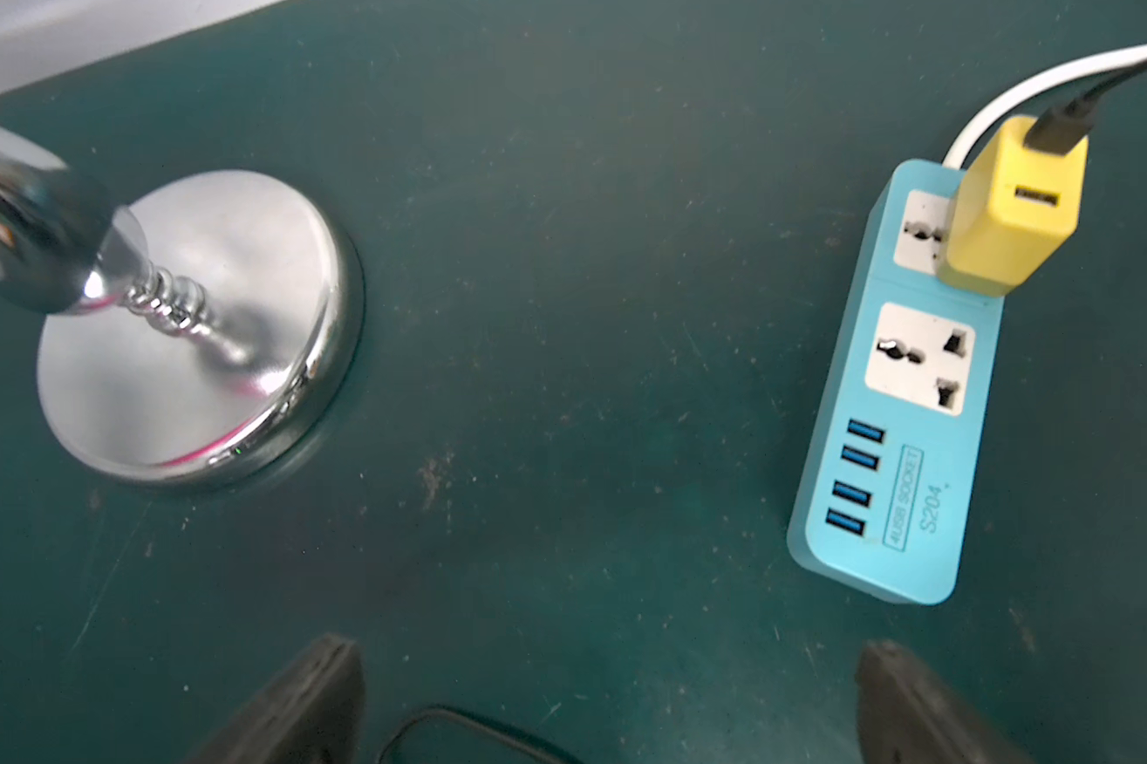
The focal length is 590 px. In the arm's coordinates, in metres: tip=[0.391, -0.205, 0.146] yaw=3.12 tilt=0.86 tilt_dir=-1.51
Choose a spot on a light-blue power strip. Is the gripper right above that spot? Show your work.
Light-blue power strip: pixel (900, 418)
Going straight down, the gripper lands at: (645, 636)
Error right in the image ~ 0.095 m
Error up in the image ~ 0.067 m
Image right, in the arm's axes = (cos(yaw), sin(yaw)) = (cos(3.12), sin(3.12)) = (-1.000, 0.022)
Image up, in the arm's axes = (-sin(yaw), cos(yaw)) = (-0.022, -1.000)
Move = error right * image right + error up * image up = 0.095 * (-1.000, 0.022) + 0.067 * (-0.022, -1.000) = (-0.096, -0.065) m
New position = tip + move = (0.391, -0.205) + (-0.096, -0.065) = (0.295, -0.270) m
Distance to move = sqrt((-0.096)**2 + (-0.065)**2) = 0.116 m
Lined up (within 0.02 m)? 0.116 >= 0.02, so no
